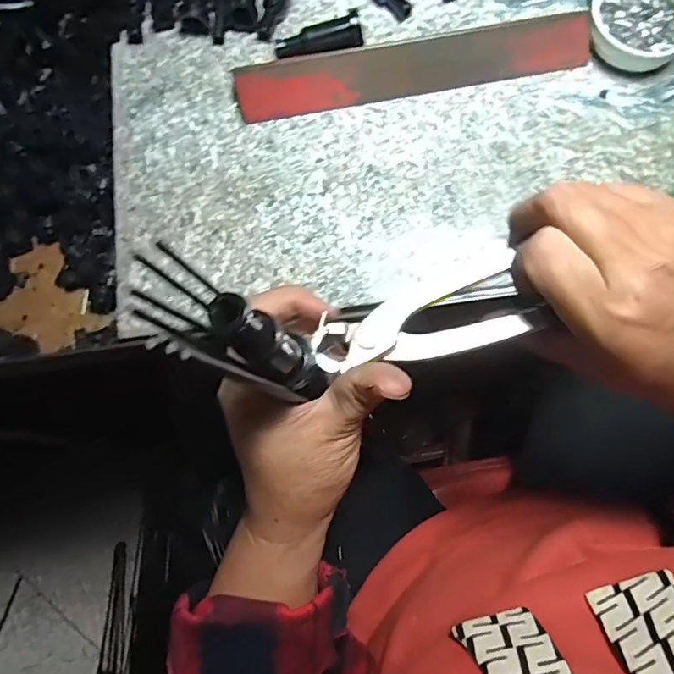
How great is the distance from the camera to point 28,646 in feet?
3.592

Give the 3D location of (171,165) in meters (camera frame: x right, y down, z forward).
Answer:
(-0.117, -0.124, 0.384)

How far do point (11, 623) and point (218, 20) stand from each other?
47.73 inches

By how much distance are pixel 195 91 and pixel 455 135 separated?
0.198 meters

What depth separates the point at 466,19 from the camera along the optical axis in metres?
0.397

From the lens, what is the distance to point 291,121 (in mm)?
386

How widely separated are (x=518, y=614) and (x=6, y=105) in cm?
49.9

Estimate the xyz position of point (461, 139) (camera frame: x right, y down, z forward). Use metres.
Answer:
(0.091, -0.144, 0.370)

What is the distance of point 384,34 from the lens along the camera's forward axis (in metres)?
0.399

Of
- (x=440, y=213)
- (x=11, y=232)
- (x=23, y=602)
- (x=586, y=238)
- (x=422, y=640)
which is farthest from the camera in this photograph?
(x=23, y=602)

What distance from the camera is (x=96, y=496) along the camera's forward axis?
1.082 m

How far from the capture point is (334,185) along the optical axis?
0.369 meters

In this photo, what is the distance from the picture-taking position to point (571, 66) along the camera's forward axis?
380 mm

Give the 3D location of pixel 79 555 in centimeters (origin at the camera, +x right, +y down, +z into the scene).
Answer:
(-50.8, 43.5, 108.5)

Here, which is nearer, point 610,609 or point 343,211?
point 610,609

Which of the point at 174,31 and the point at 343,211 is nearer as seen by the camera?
the point at 343,211

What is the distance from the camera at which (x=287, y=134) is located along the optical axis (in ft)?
1.255

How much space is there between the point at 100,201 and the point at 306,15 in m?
0.214

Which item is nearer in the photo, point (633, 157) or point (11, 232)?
point (633, 157)

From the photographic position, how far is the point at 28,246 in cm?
40.2

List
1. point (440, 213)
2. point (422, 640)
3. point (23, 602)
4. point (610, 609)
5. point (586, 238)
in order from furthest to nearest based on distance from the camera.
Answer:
point (23, 602), point (440, 213), point (422, 640), point (610, 609), point (586, 238)

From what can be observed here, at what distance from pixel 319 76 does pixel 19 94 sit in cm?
24.1

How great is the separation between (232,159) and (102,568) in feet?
3.261
